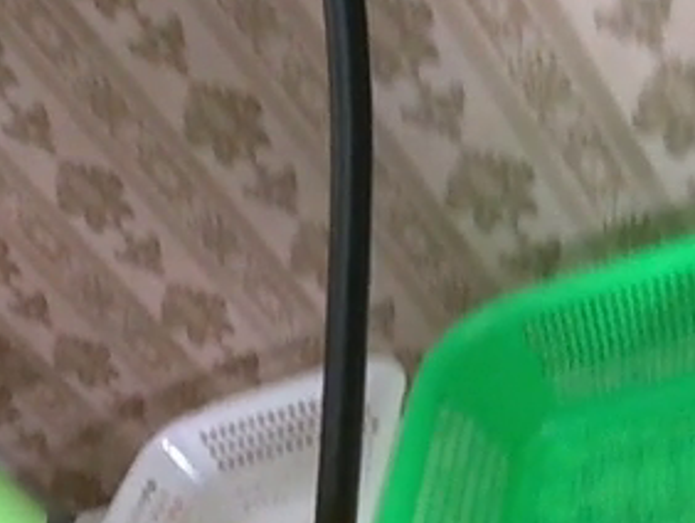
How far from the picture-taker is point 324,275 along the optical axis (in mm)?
757

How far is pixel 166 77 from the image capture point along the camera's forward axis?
672 millimetres

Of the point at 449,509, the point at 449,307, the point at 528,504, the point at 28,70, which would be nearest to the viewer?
the point at 449,509

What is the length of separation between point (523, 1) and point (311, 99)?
158 millimetres

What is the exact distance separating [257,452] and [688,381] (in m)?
0.334

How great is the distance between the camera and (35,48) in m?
0.679

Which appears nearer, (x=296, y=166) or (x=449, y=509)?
(x=449, y=509)

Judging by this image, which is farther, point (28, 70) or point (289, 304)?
point (289, 304)

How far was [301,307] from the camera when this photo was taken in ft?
2.567

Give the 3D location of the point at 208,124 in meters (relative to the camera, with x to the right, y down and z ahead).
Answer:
(-0.101, -0.099, 0.691)

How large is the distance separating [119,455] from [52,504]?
14.3cm

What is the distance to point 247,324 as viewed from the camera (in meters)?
0.808

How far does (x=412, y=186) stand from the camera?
2.254ft

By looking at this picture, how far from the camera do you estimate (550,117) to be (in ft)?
2.071

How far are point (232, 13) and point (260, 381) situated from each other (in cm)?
34.6

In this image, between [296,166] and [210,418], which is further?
[210,418]

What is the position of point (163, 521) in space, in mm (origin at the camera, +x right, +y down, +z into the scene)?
(-146, 206, 764)

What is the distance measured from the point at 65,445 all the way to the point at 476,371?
1.605ft

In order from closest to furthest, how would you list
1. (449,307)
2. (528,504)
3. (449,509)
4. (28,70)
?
(449,509), (528,504), (28,70), (449,307)

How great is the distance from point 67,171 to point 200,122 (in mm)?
129

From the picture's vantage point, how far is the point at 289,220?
2.396 ft

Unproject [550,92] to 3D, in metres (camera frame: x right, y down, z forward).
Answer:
(0.130, -0.109, 0.620)

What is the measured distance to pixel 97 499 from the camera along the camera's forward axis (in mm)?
1017
